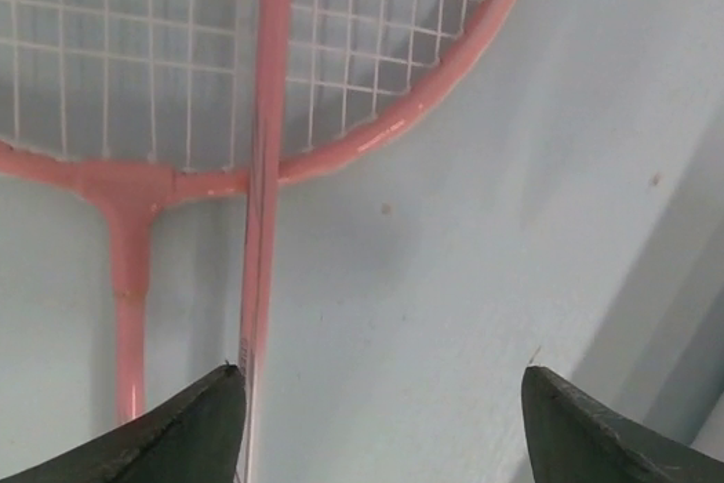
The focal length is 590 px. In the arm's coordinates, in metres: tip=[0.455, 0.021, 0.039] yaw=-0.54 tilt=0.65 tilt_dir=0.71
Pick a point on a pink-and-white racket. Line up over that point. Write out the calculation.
Pink-and-white racket: at (86, 80)
Going straight down, the gripper lands at: (357, 339)
Gap right in the picture ≈ -0.065 m
Gap up in the picture ≈ 0.071 m
Picture right, in the arm's axes = (cos(yaw), sin(yaw)) = (cos(-0.54), sin(-0.54)) = (0.858, -0.514)
Picture up, in the arm's axes = (-sin(yaw), cos(yaw)) = (0.514, 0.858)
Move = gap right × picture right + gap up × picture up = -0.065 × (0.858, -0.514) + 0.071 × (0.514, 0.858) = (-0.019, 0.094) m
Goal = tip + move = (0.455, 0.021) + (-0.019, 0.094) = (0.436, 0.115) m
Length of the move = √((-0.019)² + 0.094²) = 0.096 m
Lined up to begin with (within 0.02 m)? 0.096 ≥ 0.02, so no
